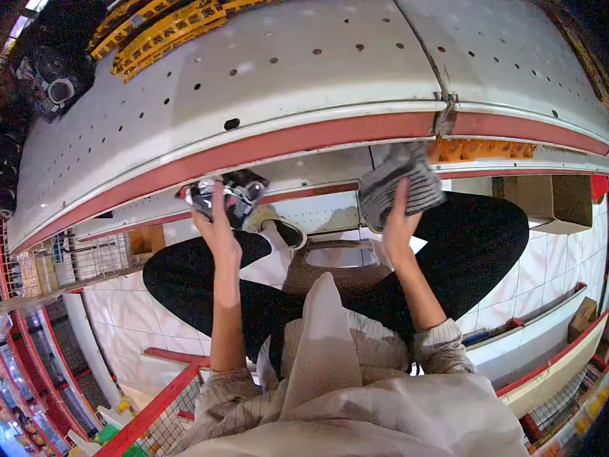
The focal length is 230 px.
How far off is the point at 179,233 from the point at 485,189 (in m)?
1.23

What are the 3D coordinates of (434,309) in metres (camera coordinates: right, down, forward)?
(0.215, 0.130, 0.325)

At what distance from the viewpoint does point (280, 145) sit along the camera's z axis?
130 millimetres

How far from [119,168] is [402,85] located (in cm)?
18.8

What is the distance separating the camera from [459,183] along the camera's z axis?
0.69 m

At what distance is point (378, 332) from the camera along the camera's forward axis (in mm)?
383

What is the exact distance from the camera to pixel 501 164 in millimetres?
326

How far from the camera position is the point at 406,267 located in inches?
12.71

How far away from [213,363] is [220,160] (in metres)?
0.34

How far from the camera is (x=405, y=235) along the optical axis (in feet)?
0.98

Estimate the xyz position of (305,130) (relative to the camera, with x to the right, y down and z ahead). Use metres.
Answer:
(0.001, -0.054, 0.121)

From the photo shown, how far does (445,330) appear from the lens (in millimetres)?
314

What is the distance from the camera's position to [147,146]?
0.391 feet

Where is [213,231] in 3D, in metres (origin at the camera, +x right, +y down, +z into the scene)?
(-0.135, 0.004, 0.329)

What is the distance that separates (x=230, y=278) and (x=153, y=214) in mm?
278

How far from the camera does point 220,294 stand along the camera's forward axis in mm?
339

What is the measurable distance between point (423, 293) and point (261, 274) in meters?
0.79
